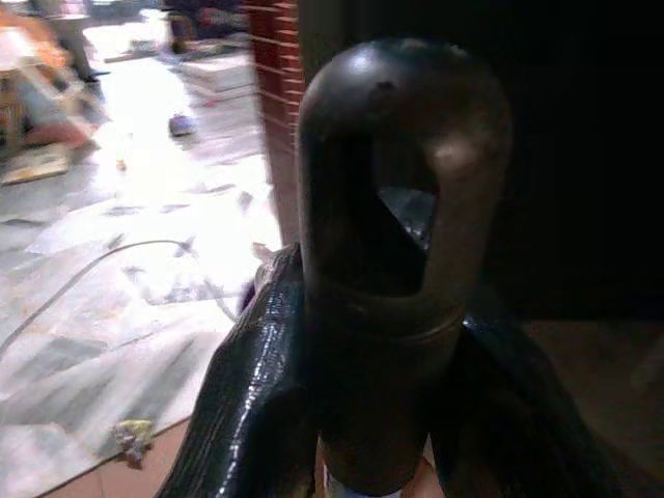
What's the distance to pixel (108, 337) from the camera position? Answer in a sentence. It's about 113.8 cm away.
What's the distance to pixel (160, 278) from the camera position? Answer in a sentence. It's about 132.4 cm away.
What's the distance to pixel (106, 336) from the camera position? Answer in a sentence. It's about 114.2 cm away.
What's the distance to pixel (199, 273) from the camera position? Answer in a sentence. It's about 133.4 cm away.
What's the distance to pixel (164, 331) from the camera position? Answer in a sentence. It's about 114.0 cm away.
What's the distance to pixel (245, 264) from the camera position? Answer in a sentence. It's about 135.5 cm away.
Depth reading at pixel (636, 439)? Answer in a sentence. Its depth is about 83.7 cm.
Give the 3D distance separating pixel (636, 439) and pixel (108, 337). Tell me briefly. Roughly 125.1 cm.
